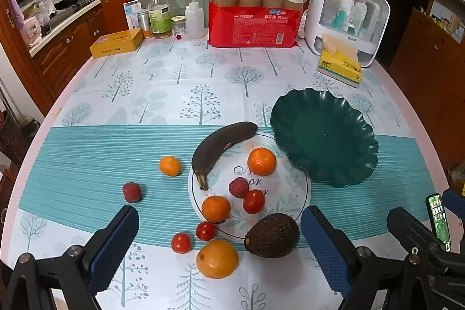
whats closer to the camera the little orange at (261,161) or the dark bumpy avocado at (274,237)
the dark bumpy avocado

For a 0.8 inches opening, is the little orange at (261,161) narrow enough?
no

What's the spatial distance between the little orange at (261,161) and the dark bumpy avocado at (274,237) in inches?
~4.9 inches

